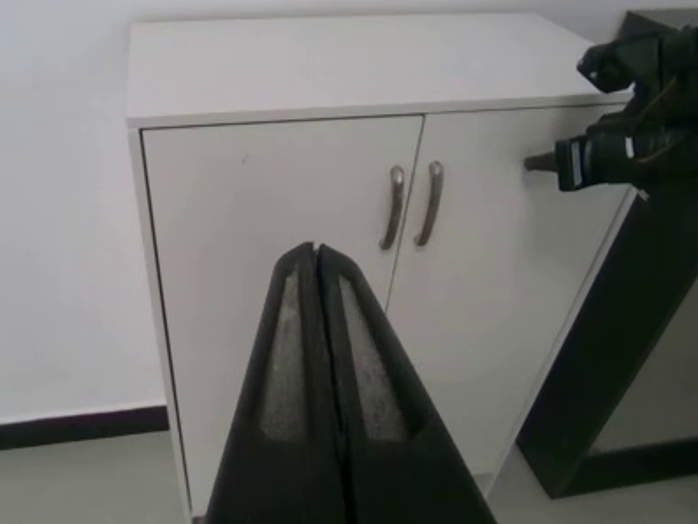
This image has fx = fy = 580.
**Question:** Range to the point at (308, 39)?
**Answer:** 72.7 centimeters.

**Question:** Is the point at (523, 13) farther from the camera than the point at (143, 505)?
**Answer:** No.

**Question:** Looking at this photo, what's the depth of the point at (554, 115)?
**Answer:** 65.3 centimeters.

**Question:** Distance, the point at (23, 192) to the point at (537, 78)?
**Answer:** 73.5 centimeters.

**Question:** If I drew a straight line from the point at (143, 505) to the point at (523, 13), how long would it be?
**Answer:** 111.8 centimeters.

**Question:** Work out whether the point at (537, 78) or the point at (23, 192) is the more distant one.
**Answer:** The point at (23, 192).

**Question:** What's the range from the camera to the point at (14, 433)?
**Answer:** 111.9 centimeters.

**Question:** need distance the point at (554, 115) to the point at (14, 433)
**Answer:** 115.3 centimeters.

